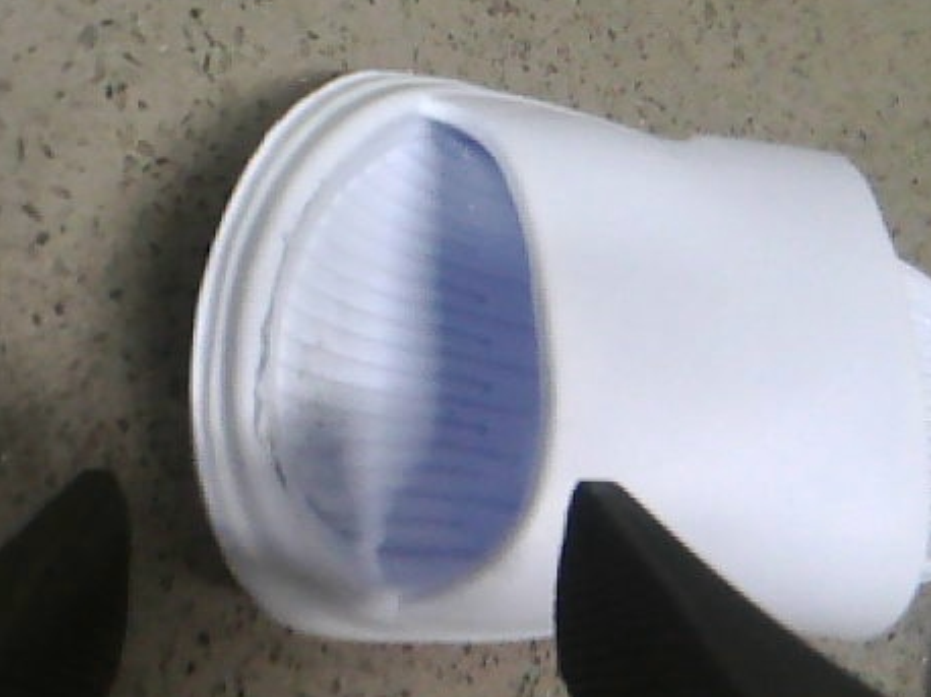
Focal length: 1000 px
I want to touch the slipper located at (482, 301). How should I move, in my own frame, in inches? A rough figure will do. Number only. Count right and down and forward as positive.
+1, +0, +2

